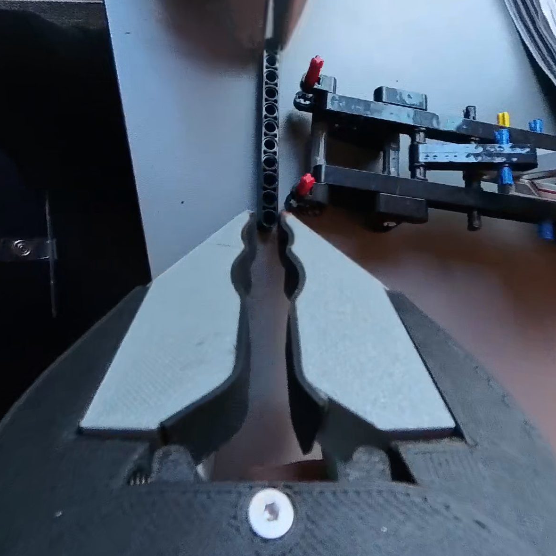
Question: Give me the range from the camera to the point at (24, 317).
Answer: Approximately 0.228 metres.

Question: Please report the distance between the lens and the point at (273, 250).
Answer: Approximately 0.154 metres.

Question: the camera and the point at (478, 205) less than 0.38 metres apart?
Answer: Yes.

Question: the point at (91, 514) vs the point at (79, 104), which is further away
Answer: The point at (79, 104).

